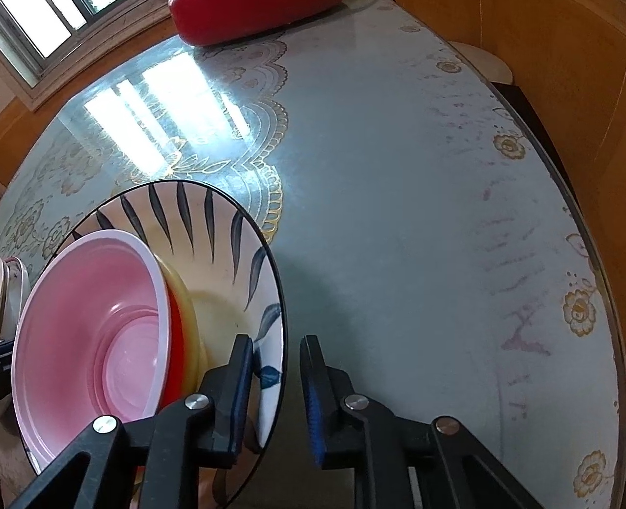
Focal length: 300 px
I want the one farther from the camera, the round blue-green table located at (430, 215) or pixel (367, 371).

The round blue-green table located at (430, 215)

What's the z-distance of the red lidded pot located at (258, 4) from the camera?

33.0 cm

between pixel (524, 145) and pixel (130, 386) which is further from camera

Pixel (524, 145)

